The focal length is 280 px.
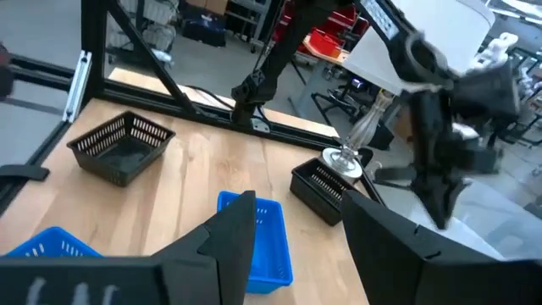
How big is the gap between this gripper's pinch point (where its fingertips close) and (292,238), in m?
0.44

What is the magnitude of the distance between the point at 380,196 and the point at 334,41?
211.3cm

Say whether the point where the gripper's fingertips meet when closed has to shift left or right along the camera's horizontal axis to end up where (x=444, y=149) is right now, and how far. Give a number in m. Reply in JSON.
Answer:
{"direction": "right", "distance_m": 0.230}

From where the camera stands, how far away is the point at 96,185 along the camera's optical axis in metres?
0.46

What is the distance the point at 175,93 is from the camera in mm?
672

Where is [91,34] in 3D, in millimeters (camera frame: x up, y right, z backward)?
(241, -367, -548)

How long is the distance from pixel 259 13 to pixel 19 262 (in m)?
4.82

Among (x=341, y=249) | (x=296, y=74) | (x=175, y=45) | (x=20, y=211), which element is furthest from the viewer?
(x=296, y=74)

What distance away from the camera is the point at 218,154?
64.5cm

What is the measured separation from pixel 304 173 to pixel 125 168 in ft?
1.23

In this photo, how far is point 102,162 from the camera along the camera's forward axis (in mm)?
440

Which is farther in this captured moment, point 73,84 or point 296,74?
point 296,74

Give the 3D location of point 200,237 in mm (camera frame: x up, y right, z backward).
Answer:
(-20, -17, -66)

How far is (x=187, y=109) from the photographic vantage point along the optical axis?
0.70 metres

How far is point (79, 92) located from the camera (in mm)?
558

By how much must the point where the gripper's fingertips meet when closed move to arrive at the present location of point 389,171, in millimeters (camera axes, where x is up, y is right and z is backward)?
(-7, 154, -277)

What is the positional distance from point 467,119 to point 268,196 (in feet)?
1.24

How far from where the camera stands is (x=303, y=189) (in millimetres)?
600

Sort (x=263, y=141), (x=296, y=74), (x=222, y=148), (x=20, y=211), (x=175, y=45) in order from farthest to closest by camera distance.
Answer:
(x=296, y=74) > (x=175, y=45) > (x=263, y=141) > (x=222, y=148) > (x=20, y=211)

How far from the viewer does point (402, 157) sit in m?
3.23

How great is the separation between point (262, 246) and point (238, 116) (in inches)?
14.58

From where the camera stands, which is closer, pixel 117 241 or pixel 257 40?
pixel 117 241

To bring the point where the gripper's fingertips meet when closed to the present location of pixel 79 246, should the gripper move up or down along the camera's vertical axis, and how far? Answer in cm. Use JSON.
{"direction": "down", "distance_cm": 9.1}

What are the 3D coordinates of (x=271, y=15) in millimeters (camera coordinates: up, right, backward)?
(2162, -17, -4275)

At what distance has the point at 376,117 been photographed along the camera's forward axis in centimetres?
67.3

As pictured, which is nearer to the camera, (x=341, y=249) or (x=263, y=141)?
(x=341, y=249)

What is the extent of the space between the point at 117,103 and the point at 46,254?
1.367 feet
